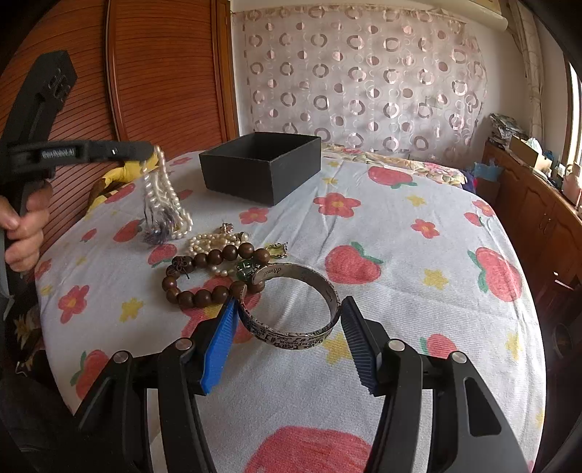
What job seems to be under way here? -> Jewelry is being picked up from a table, probably to go into a box.
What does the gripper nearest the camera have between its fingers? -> a round metal bangle
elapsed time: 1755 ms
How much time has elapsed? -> 1755 ms
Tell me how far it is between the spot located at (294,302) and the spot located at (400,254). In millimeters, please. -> Straight-line distance, the spot located at (294,302) to the spot located at (400,254): 110 millimeters.
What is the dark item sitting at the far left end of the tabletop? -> a black open box
